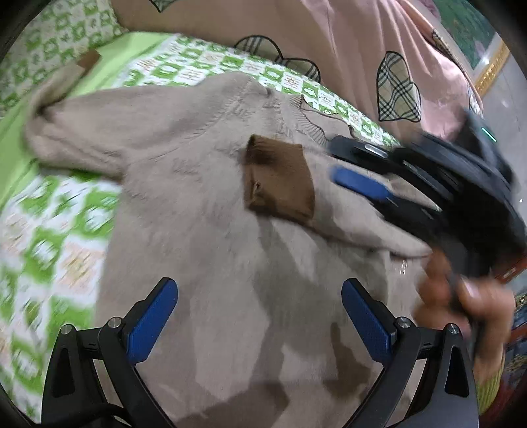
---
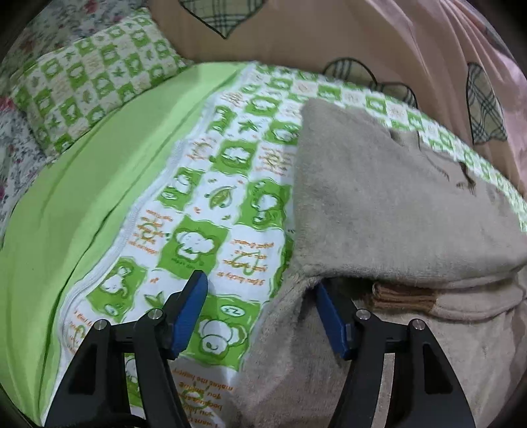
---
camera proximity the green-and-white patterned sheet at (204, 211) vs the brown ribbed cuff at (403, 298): the brown ribbed cuff
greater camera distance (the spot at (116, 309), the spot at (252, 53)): the spot at (252, 53)
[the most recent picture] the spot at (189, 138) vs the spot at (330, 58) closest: the spot at (189, 138)
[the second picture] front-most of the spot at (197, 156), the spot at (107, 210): the spot at (107, 210)
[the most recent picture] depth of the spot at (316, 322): 10.3 centimetres
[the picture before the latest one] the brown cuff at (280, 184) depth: 18.6 centimetres
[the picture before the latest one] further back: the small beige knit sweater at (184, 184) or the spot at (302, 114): the spot at (302, 114)
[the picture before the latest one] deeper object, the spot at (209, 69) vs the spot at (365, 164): the spot at (209, 69)
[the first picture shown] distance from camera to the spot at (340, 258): 19.7 centimetres
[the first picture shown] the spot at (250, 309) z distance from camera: 13.7 centimetres
